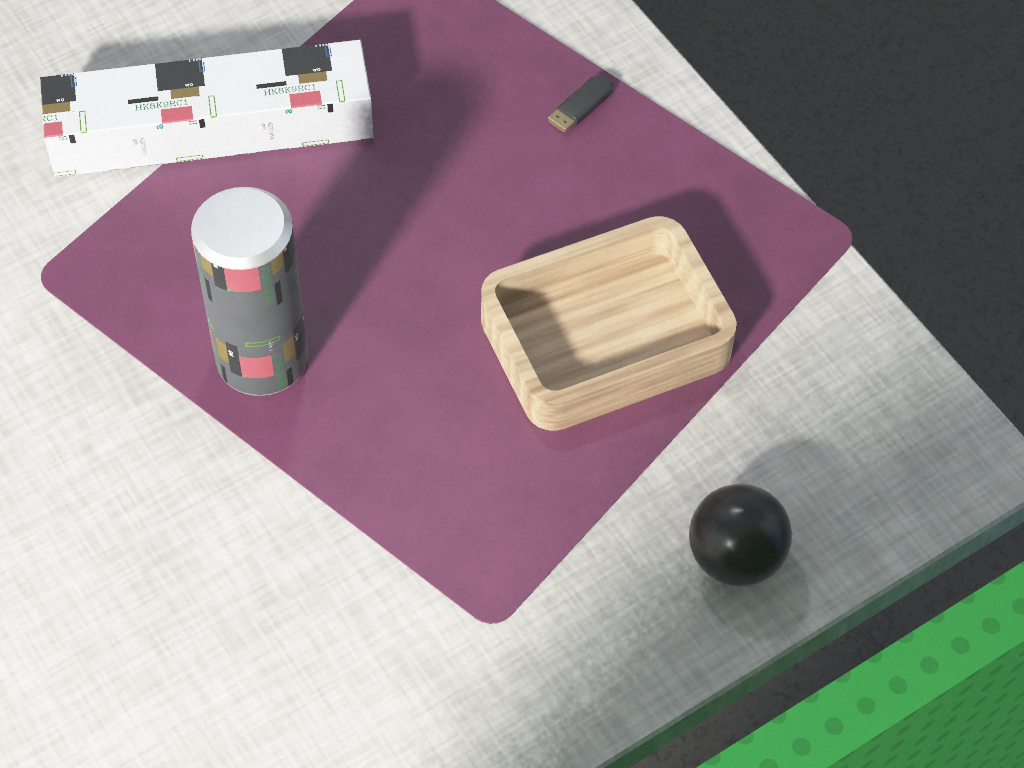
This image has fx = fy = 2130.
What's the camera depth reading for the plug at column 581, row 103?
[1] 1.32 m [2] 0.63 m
1
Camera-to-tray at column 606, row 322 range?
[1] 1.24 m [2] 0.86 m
1
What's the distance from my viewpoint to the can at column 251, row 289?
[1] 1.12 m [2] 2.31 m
1
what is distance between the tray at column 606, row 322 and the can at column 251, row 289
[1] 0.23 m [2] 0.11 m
1
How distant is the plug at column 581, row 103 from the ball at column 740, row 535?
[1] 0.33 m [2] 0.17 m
1
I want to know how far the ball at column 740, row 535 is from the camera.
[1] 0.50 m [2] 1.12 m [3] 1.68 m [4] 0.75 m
2
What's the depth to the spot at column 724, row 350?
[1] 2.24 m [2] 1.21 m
2
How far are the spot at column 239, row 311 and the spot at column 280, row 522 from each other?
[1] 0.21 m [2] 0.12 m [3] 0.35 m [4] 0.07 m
2
